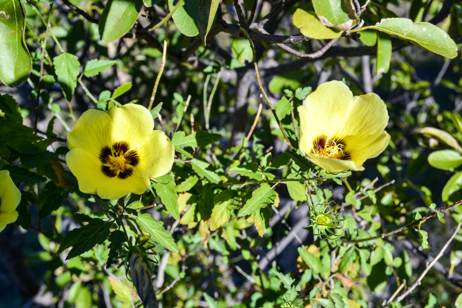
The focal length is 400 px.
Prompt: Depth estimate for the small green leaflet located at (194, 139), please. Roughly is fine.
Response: 26 cm

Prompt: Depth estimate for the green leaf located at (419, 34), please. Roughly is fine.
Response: 24 cm

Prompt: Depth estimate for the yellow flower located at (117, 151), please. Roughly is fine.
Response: 25 cm

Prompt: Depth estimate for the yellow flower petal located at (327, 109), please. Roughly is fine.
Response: 26 cm

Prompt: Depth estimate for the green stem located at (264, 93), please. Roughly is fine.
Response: 24 cm

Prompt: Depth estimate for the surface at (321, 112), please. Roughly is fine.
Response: 25 cm

